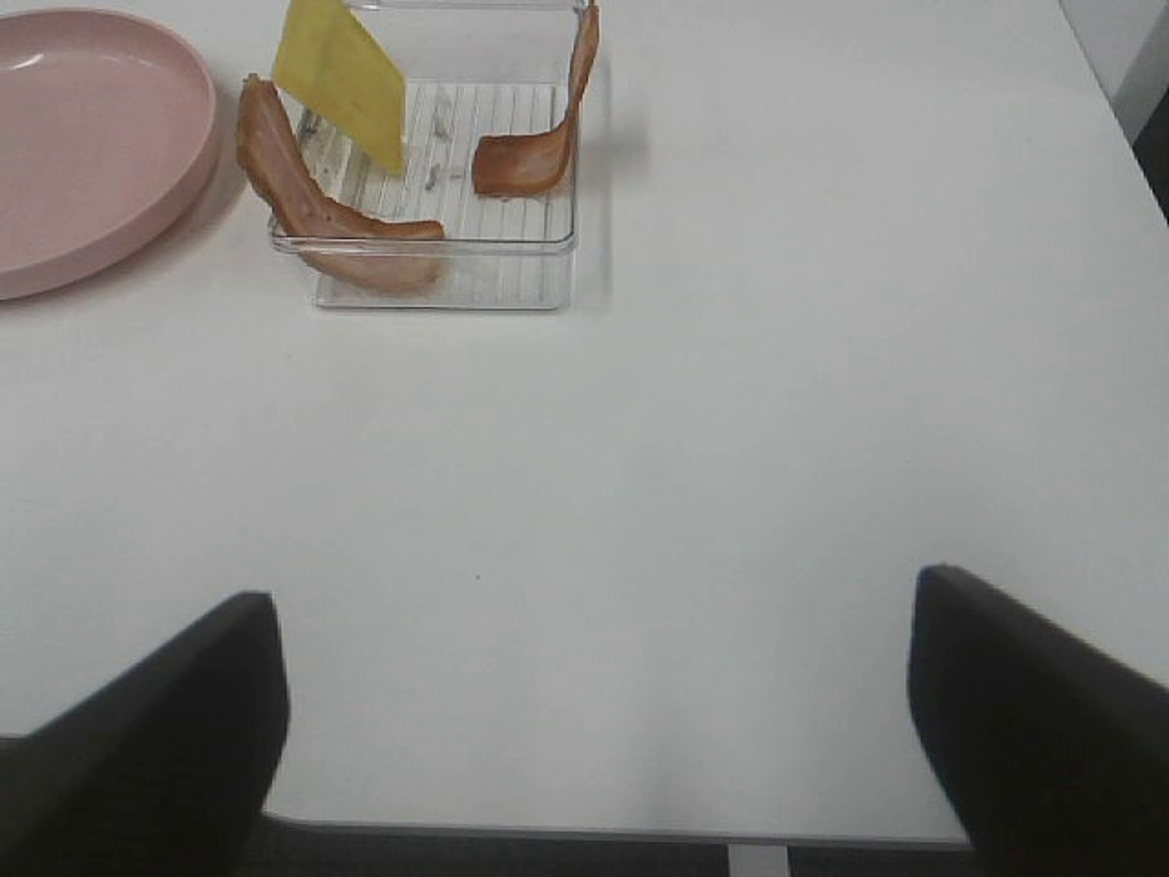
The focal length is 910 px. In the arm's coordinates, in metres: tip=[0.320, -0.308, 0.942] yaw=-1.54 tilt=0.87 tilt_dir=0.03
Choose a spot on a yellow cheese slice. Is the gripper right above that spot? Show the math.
Yellow cheese slice: pixel (331, 64)
Where the gripper would land: (565, 805)
Error right in the picture ≈ -0.116 m
Error up in the picture ≈ 0.335 m
Picture right, in the arm's axes = (cos(yaw), sin(yaw)) = (cos(-1.54), sin(-1.54)) = (0.031, -1.000)
Picture up, in the arm's axes = (-sin(yaw), cos(yaw)) = (1.000, 0.031)
Move = error right * picture right + error up * picture up = -0.116 * (0.031, -1.000) + 0.335 * (1.000, 0.031) = (0.331, 0.126) m
Goal = tip + move = (0.320, -0.308) + (0.331, 0.126) = (0.651, -0.182) m
Length of the move = sqrt(0.331^2 + 0.126^2) = 0.354 m
Lined up (within 0.02 m)? 0.354 >= 0.02, so no
